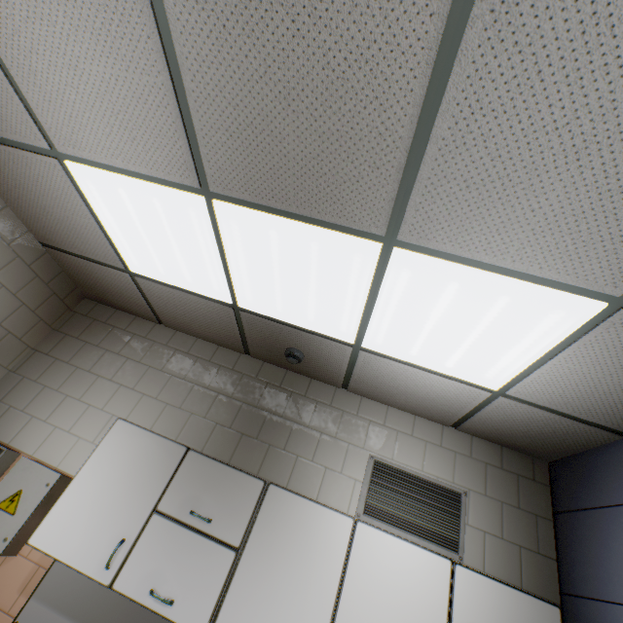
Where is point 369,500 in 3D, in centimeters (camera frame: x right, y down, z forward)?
(45, 146, 240)

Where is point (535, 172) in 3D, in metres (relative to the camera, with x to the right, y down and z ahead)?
(0.77, -0.48, 1.07)

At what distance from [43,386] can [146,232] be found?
6.40 feet

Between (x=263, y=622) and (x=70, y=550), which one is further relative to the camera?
(x=70, y=550)

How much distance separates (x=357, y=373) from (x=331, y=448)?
2.22 feet

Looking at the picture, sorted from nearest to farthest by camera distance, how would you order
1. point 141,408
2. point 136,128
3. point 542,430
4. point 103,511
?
1. point 136,128
2. point 103,511
3. point 542,430
4. point 141,408

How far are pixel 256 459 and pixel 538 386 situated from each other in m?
2.10

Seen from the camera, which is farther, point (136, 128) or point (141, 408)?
point (141, 408)

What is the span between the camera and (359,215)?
4.74 ft

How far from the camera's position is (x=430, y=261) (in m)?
1.50

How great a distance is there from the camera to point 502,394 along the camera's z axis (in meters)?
2.14

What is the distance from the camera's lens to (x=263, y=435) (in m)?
2.67

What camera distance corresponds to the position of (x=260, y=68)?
1124 millimetres

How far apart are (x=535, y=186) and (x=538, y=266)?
0.38m

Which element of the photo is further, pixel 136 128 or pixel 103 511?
pixel 103 511

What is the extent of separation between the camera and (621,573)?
5.82ft

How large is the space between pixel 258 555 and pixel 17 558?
68.4 inches

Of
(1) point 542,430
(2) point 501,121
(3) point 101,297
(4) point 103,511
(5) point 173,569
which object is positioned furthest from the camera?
(3) point 101,297

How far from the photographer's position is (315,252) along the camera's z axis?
5.64 ft

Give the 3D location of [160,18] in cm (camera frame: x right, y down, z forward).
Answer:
(-55, -106, 112)

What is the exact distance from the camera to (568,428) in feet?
7.07

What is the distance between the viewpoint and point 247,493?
6.70ft

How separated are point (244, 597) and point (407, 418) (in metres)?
1.75
